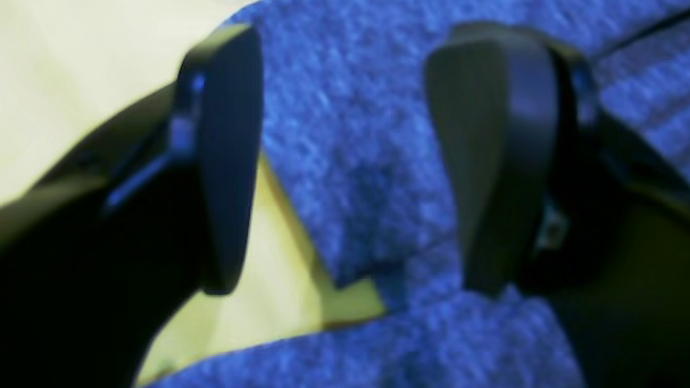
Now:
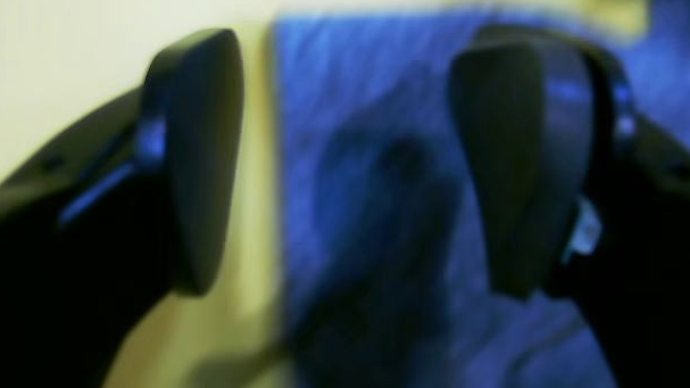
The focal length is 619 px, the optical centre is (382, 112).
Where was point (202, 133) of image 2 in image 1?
on the gripper
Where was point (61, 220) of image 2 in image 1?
on the gripper
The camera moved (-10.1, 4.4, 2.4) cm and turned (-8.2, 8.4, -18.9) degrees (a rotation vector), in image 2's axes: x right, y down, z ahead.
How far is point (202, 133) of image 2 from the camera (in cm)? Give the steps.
Match in image 1: it moves with the camera, so can't triangulate
Estimated depth ≈ 9.3 cm
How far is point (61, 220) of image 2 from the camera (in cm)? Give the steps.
Match in image 1: it moves with the camera, so can't triangulate
Estimated depth ≈ 7.2 cm
